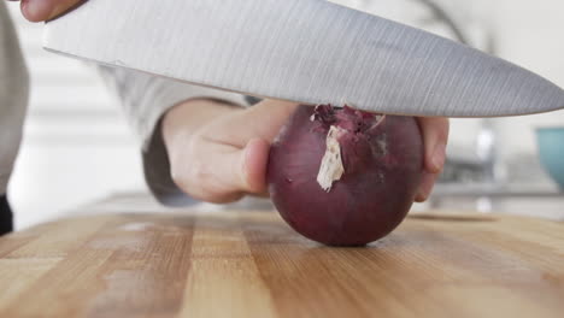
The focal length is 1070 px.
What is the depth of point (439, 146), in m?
0.572
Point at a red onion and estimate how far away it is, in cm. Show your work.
Position in the image: (345, 172)
Opposite edges: (269, 182), (422, 164)
Span in pixels = √((422 − 269)² + (182 − 164)²) = 154 px
Physical span ≈ 8.0 cm
Distance = focal length × physical span ÷ span in pixels = 1070 × 8.0 ÷ 154 = 55.6 cm
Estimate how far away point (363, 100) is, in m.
0.553
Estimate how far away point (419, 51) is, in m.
0.546
